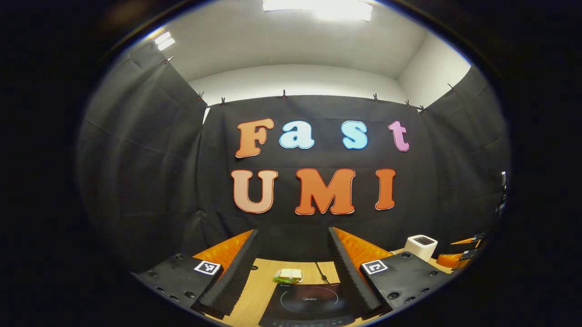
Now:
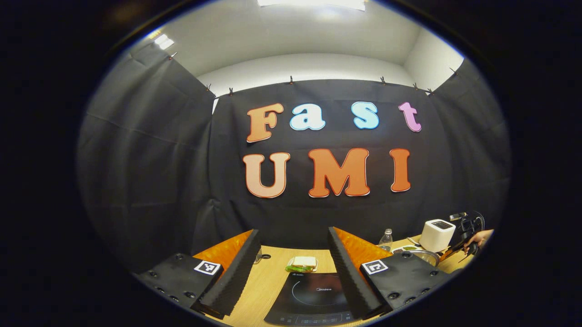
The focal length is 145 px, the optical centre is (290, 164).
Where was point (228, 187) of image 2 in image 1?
[216, 200]
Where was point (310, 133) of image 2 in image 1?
[299, 151]
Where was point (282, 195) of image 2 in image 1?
[269, 211]
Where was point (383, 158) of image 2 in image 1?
[369, 178]
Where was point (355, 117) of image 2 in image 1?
[344, 137]
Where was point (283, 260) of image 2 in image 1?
[270, 272]
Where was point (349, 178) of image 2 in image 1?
[335, 197]
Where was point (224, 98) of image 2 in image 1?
[215, 108]
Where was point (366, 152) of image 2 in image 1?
[352, 172]
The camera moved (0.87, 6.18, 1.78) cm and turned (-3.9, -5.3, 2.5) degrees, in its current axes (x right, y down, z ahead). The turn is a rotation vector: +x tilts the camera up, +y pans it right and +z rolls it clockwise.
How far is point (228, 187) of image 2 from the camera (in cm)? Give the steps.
Same point in image 1: (216, 200)
Lens distortion: too large to triangulate
Depth by eye: about 94.6 cm
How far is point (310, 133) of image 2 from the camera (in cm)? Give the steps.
Same point in image 1: (299, 151)
Lens distortion: small
Without the rotation = (299, 151) rotated by (3.9, 5.3, -2.5) degrees = (312, 140)
Parallax in y = 140 - 133 = 7 px, too small to triangulate
Depth by eye: about 87.1 cm
